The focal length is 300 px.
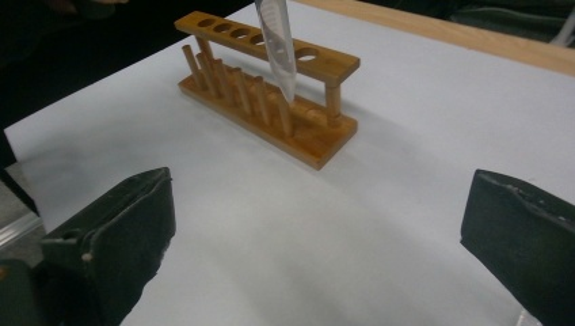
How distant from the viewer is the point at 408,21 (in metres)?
0.491

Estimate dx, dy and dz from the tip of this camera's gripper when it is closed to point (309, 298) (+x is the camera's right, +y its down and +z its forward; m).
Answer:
(0.008, 0.091, 0.099)

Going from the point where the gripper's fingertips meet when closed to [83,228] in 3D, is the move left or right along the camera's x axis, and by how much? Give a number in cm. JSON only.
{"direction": "left", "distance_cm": 4.8}

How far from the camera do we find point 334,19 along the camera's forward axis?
1.599ft

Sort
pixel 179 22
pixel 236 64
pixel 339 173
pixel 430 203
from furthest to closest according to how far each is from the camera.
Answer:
pixel 236 64 → pixel 179 22 → pixel 339 173 → pixel 430 203

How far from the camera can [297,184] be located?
28.0 cm

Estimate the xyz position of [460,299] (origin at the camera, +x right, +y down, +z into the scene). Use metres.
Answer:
(0.117, 0.092, 0.197)

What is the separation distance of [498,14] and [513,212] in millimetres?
2039

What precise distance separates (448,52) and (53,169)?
1.666ft

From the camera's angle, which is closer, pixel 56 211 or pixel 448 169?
pixel 448 169

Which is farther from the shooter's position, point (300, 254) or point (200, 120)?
point (200, 120)

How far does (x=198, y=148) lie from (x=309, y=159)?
13.1 cm

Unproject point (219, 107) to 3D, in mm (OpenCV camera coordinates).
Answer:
(-81, -65, 353)

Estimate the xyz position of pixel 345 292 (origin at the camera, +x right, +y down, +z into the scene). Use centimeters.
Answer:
(4.2, 9.3, 21.0)

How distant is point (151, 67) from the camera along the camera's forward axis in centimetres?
47.4

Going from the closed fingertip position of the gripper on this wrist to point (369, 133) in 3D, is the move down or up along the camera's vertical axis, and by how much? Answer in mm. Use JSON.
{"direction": "up", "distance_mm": 37}

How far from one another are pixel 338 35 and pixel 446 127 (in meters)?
0.234

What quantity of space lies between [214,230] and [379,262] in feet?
0.454

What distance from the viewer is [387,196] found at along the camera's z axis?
0.258 m

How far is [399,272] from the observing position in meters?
0.214

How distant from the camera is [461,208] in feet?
0.788

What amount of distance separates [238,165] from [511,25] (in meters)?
1.832

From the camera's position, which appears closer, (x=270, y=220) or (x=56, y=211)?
(x=270, y=220)

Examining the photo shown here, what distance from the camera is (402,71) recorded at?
371 millimetres

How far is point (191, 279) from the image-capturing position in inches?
9.12

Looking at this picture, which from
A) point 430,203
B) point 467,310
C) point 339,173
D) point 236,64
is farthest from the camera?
point 236,64

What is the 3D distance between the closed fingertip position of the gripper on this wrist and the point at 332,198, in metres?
0.157
